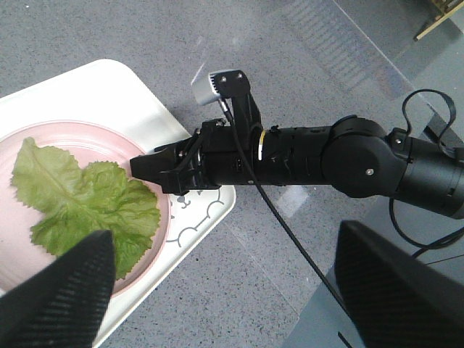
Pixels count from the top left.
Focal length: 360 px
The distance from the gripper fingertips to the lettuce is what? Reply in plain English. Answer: 0.285m, roughly.
